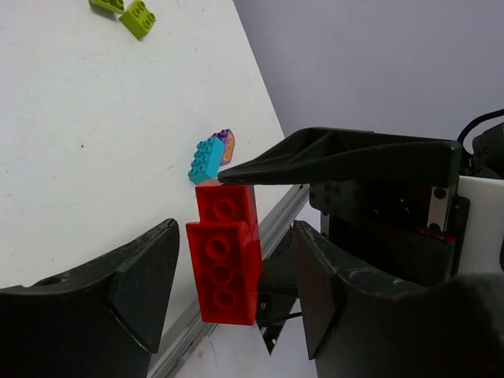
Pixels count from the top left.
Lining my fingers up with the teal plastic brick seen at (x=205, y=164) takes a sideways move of 4.9 cm to the left.
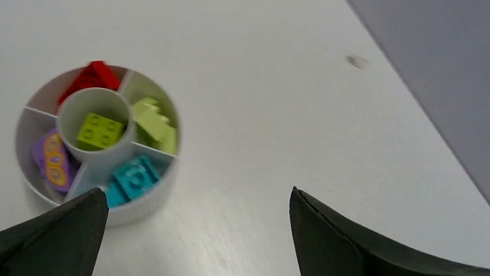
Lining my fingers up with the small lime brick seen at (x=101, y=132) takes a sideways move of 9.7 cm to the left.
